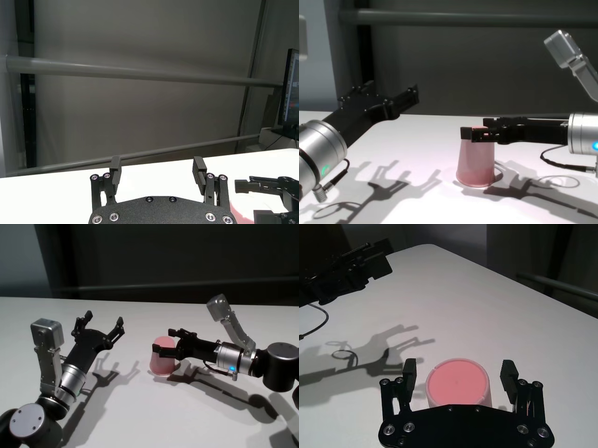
Query: Camera-to-spot at pixel (388, 331) range? A rough figure will do. Spell it out.
Result: Thirty-six centimetres
Query: In terms of distance from the camera, by what margin does the spot at pixel (439, 289) exceed the spot at pixel (552, 386)? A rough figure will do. Spell it out.
Result: Twenty-one centimetres
Query: Say the depth of the cup @ (457, 384). A rough figure will do. Spell it out.
Result: Sixteen centimetres
Query: Find the depth of the spot at pixel (302, 331). A rough figure will do. Spell it out.
Result: Forty centimetres
Query: Please report the distance between the lens and the spot at pixel (391, 319). A rough figure will do. Spell it out.
Result: Thirty-nine centimetres
Query: please estimate depth for the spot at pixel (307, 314)
A rough figure will do. Spell it out.
Result: Forty-four centimetres
Query: Distance, the spot at pixel (397, 318) to the cup @ (457, 384)? A rough figure will do. Spell it out.
Result: Twenty-six centimetres
